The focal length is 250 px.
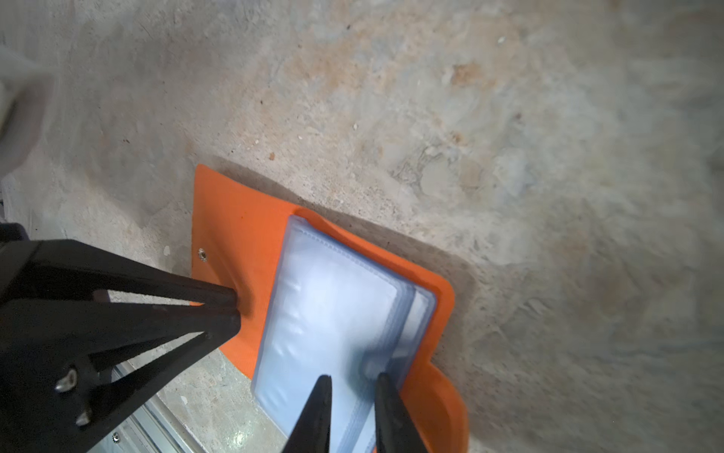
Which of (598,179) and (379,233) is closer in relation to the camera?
(598,179)

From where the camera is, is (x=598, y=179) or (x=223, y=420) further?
(x=223, y=420)

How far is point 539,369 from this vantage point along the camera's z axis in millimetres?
85

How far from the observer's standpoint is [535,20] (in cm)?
7.4

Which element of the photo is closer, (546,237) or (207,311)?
(546,237)

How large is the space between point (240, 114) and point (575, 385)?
0.576 ft

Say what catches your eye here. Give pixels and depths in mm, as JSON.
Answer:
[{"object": "sleeves", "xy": [325, 313], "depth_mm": 108}]

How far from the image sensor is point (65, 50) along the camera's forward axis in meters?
0.215

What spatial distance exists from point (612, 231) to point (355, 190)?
0.273 feet

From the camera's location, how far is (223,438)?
181mm

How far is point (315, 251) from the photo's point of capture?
0.356 ft

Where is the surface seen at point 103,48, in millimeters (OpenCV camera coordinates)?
(-181, -136, 187)

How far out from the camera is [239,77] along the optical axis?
130mm

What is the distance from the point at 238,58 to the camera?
0.129 metres

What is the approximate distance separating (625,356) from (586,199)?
4.5 centimetres

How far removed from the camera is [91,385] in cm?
10.7

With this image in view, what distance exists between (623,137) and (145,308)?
0.171 meters

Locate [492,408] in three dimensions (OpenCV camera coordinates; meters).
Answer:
(0.053, 0.057, 0.094)
